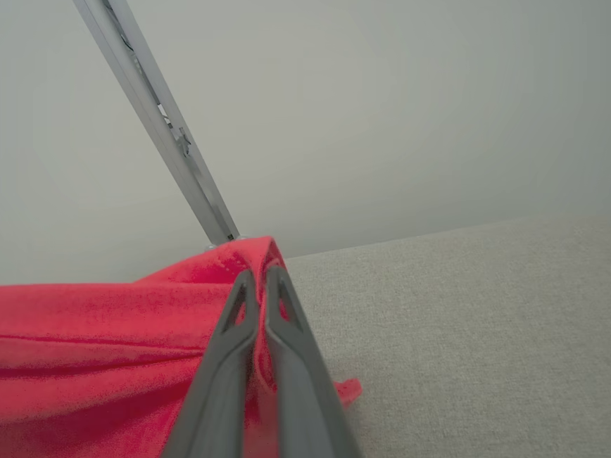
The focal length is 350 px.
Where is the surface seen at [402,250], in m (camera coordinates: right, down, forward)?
(0.117, 0.027, 0.444)

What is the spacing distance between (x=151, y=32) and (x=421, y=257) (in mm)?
526

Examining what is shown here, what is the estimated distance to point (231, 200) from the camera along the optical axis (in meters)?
0.72

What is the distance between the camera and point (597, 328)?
1.010 ft

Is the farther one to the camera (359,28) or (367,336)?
(359,28)

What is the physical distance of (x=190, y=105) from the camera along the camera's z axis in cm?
59.5

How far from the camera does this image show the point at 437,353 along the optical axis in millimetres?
314

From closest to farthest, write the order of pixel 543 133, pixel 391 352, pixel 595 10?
pixel 391 352 → pixel 595 10 → pixel 543 133

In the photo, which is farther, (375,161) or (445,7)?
(375,161)

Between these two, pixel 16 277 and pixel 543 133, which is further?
pixel 16 277

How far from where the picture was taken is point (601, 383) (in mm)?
270

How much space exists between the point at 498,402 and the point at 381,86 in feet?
1.47

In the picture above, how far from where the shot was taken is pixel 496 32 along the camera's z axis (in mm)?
500

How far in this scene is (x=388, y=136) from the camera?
0.60 metres

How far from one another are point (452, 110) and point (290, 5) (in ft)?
0.96

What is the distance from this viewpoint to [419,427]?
0.27m

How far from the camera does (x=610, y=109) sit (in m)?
0.55

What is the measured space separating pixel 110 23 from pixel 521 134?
67.8 cm

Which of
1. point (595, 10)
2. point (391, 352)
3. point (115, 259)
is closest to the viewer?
point (391, 352)

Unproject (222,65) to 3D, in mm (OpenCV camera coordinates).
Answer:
(-134, -267, 551)

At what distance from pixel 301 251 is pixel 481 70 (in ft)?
1.51

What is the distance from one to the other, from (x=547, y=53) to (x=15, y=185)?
102.3 centimetres

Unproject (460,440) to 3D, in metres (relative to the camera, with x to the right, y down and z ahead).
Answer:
(0.106, 0.146, 0.255)
